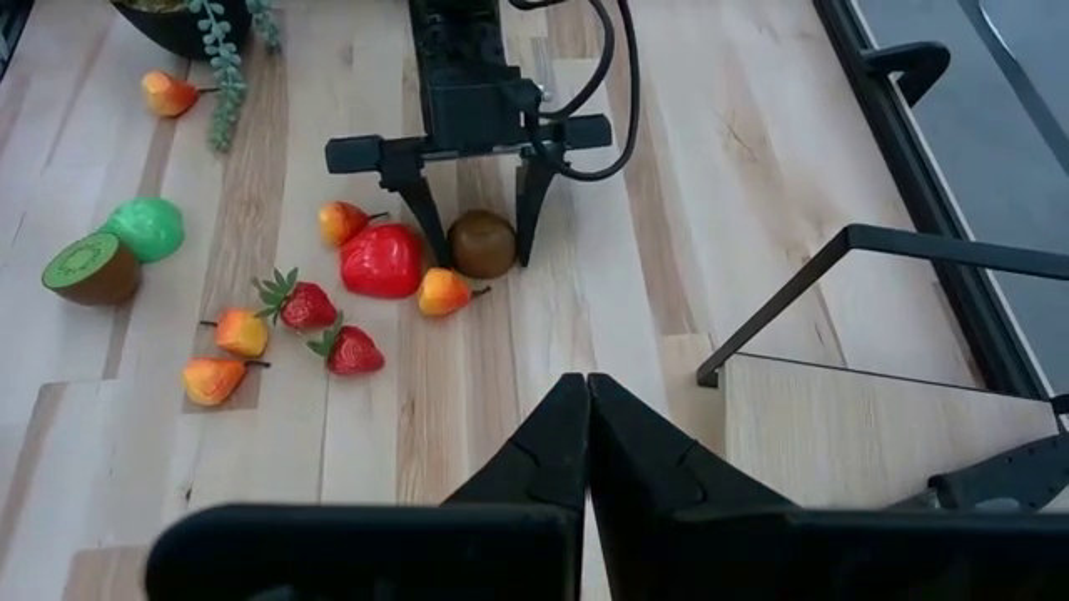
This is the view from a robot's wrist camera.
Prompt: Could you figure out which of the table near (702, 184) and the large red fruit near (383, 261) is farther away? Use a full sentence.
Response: Out of the table near (702, 184) and the large red fruit near (383, 261), the one further from the camera is the table.

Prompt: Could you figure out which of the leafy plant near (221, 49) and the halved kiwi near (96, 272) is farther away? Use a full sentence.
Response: Out of the leafy plant near (221, 49) and the halved kiwi near (96, 272), the one further from the camera is the leafy plant.

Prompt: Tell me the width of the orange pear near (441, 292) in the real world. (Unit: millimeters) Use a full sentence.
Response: The orange pear near (441, 292) is roughly 29 mm across.

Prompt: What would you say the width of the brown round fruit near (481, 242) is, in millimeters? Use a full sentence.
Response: The true width of the brown round fruit near (481, 242) is 45 mm.

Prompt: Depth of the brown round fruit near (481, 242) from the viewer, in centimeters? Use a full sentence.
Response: The brown round fruit near (481, 242) appears at a camera distance of 37.0 cm.

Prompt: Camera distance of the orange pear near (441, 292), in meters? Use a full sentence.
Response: The distance from the camera to the orange pear near (441, 292) is 0.356 m.

